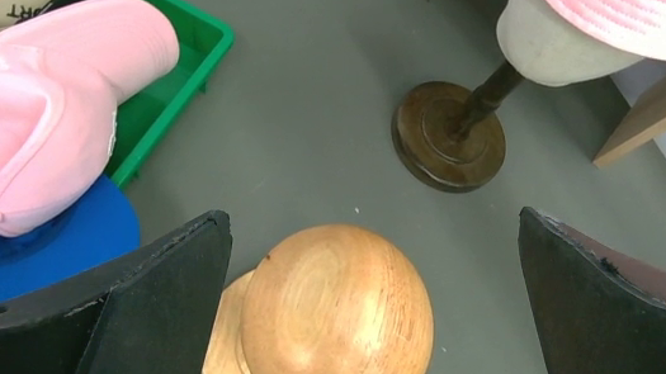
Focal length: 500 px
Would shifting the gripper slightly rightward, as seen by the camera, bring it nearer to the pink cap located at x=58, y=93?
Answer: No.
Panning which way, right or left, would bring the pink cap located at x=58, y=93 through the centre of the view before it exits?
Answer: Left.
